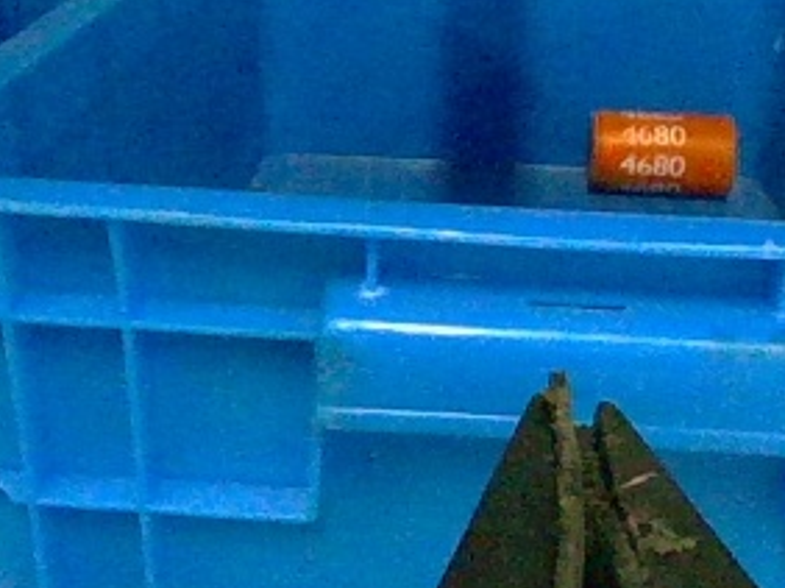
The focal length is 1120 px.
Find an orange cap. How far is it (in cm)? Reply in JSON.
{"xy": [647, 151], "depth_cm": 61.1}
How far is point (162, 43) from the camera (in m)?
0.444
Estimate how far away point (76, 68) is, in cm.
35.2
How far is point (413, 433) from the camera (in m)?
0.229
